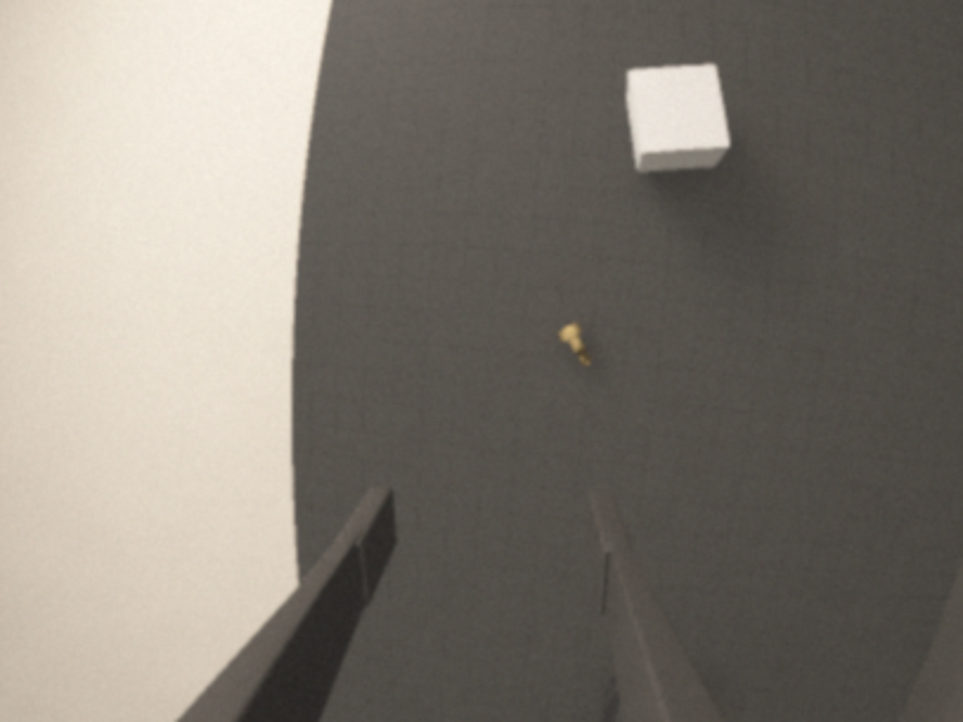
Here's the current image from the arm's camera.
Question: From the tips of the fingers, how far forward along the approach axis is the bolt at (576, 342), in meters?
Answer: 0.227 m

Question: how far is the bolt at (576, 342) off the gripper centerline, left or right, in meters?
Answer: 0.042 m right

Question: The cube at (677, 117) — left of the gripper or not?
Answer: no

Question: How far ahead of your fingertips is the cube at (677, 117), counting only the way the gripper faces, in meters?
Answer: 0.186 m

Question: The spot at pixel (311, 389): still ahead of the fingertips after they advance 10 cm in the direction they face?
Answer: yes

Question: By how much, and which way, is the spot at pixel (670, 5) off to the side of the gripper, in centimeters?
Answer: 11.3 cm right

